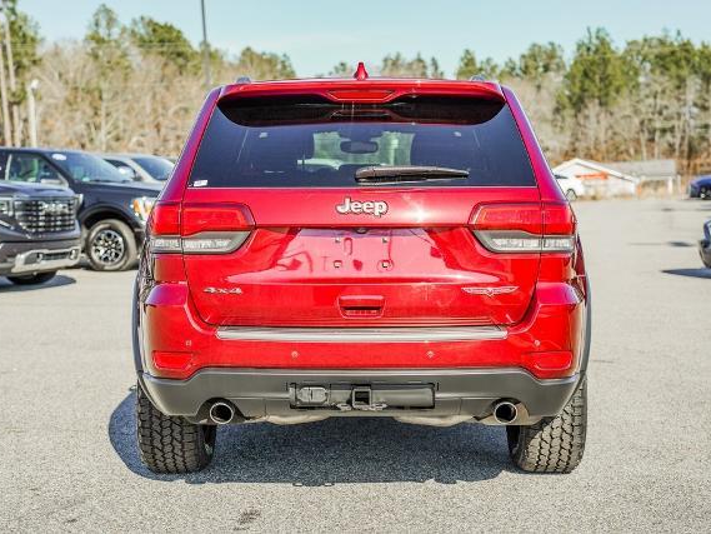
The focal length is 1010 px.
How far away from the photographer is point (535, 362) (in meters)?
3.94

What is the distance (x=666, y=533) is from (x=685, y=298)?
8522mm

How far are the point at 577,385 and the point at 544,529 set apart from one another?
1.94 feet

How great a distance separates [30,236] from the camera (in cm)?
1227

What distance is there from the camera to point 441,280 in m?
3.87

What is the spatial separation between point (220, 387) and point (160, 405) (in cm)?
32

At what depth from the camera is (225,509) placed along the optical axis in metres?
4.23

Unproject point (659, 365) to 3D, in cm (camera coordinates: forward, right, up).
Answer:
(755, 227, -74)

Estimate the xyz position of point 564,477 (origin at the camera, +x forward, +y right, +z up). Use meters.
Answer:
(4.69, 0.97, -0.97)

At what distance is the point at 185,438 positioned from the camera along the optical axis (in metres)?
4.59

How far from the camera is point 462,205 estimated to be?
3.90 m

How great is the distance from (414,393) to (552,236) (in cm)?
82

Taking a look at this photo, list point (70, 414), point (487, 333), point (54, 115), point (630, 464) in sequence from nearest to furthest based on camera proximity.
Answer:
1. point (487, 333)
2. point (630, 464)
3. point (70, 414)
4. point (54, 115)

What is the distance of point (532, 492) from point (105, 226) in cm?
1214

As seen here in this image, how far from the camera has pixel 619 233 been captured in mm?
26696

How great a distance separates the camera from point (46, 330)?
9.42 meters

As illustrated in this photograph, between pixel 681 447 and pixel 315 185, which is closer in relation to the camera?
pixel 315 185

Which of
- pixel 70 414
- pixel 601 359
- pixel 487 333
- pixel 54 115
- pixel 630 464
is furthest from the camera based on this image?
pixel 54 115

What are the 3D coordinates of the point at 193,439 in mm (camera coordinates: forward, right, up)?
(4610, -739, -785)

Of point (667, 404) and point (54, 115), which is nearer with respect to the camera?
point (667, 404)

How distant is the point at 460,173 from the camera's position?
4.00 m

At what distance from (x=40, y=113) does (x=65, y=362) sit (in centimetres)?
6737

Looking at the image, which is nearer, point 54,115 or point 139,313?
point 139,313
